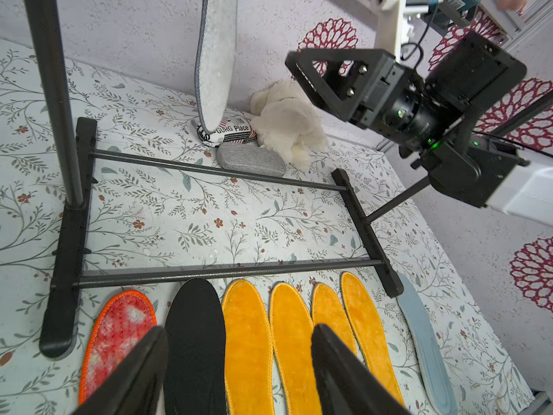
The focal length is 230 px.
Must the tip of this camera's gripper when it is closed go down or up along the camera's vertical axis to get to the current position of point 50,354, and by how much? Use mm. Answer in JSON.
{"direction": "down", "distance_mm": 78}

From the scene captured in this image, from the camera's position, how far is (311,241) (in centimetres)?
47.2

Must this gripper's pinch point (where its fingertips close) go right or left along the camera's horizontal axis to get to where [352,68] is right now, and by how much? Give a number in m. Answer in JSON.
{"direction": "right", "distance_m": 0.085}

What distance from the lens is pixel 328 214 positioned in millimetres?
550

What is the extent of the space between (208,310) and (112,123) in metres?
0.337

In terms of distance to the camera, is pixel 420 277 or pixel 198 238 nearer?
pixel 198 238

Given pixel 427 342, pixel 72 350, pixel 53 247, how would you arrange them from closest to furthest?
pixel 72 350 < pixel 53 247 < pixel 427 342

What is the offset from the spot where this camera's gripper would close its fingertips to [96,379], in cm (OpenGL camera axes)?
(-16.3, -10.9, -11.1)

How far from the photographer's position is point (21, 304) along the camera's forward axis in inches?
8.05

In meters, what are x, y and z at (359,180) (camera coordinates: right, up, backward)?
(0.250, 0.078, -0.759)

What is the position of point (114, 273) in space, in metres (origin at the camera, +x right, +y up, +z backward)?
(-0.202, -0.077, -0.264)

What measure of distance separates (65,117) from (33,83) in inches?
12.03

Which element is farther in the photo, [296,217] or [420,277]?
[420,277]

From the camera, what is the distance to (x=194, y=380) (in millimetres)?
250

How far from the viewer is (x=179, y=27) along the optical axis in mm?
455

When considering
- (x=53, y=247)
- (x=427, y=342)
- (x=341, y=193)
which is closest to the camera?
(x=53, y=247)

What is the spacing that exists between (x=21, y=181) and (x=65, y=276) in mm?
150

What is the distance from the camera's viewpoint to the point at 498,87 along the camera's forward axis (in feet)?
0.803

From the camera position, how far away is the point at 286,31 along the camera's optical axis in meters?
0.545

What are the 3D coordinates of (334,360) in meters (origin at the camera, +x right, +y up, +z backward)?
(0.018, -0.047, -0.079)

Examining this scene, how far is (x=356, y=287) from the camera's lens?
1.546ft

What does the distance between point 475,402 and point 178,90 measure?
88.6cm

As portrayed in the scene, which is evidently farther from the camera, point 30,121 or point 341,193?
point 341,193

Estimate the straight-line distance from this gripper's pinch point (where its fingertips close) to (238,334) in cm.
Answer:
23.7

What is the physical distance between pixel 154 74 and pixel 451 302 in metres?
0.898

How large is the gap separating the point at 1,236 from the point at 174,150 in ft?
0.849

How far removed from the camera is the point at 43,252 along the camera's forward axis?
234 mm
